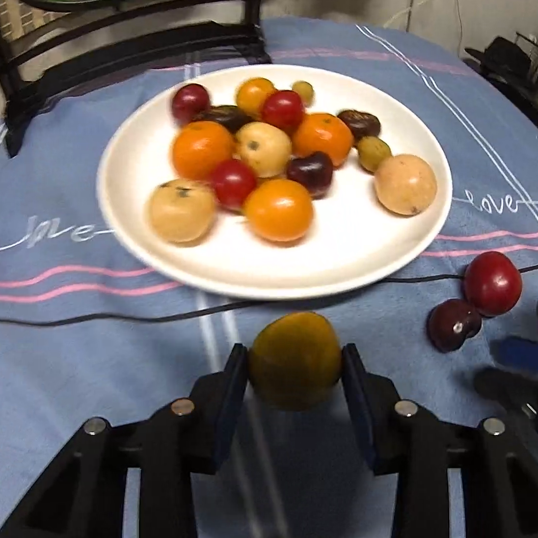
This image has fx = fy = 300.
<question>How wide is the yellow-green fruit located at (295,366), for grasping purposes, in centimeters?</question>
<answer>4cm wide.</answer>
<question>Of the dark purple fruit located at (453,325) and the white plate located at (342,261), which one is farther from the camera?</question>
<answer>The white plate is the more distant one.</answer>
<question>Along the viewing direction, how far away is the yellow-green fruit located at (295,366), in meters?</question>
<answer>About 0.11m from the camera.</answer>
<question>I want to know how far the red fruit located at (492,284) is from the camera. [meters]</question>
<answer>Its depth is about 0.15m.</answer>
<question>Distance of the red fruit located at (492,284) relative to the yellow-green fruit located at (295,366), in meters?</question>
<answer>Roughly 0.13m in a straight line.</answer>
